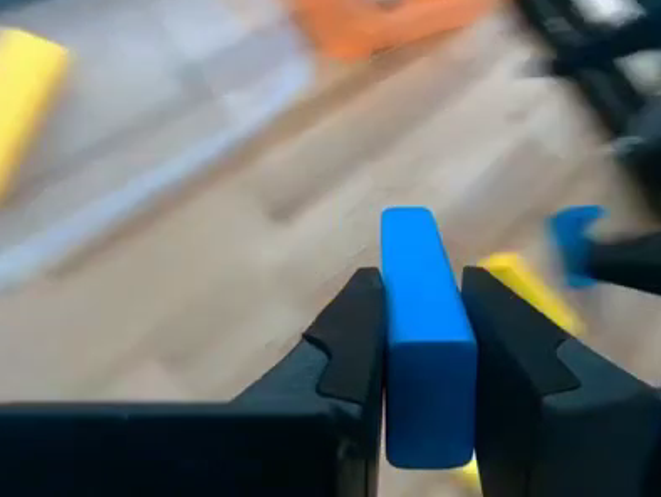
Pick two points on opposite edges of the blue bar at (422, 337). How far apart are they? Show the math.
Actual size ≈ 1.3 cm
Edges: (388, 339), (473, 336)
Size in the image = √((473 - 388)² + (339 - 336)²) = 85 px
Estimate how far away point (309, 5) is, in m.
0.38
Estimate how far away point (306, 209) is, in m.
0.34
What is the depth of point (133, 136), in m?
0.30
